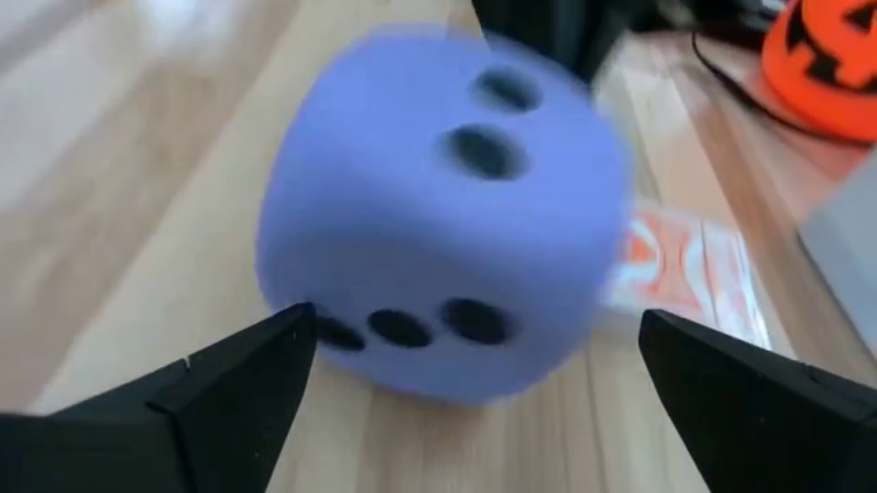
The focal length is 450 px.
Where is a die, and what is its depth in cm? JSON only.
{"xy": [446, 204], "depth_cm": 8.9}
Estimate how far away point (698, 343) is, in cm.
8.7
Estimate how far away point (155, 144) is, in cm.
18.3
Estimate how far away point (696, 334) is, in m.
0.088
